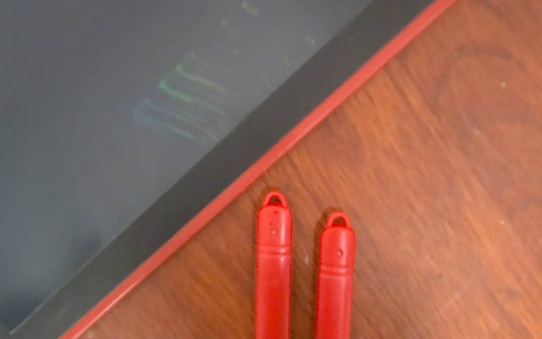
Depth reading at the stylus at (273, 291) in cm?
It's roughly 8.4 cm from the lens.
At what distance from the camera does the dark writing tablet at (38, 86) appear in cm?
Its depth is about 8.5 cm.
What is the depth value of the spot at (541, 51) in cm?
Its depth is about 8.6 cm.
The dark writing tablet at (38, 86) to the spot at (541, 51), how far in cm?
Somewhere around 12.4 cm.
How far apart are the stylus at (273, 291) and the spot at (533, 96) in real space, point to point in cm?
approx 8.0 cm
